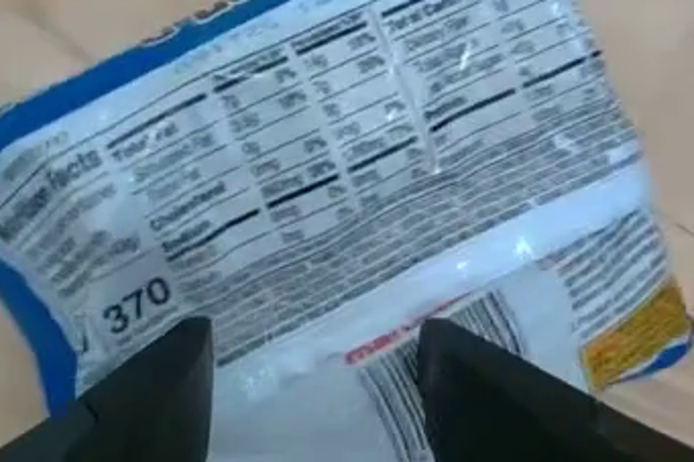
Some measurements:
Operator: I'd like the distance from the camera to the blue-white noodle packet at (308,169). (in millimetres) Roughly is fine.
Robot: Approx. 122 millimeters.
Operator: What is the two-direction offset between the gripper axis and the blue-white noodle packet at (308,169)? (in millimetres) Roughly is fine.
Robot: Left 2 millimeters / up 24 millimeters.
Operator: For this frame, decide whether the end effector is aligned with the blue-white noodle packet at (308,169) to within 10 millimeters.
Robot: No.
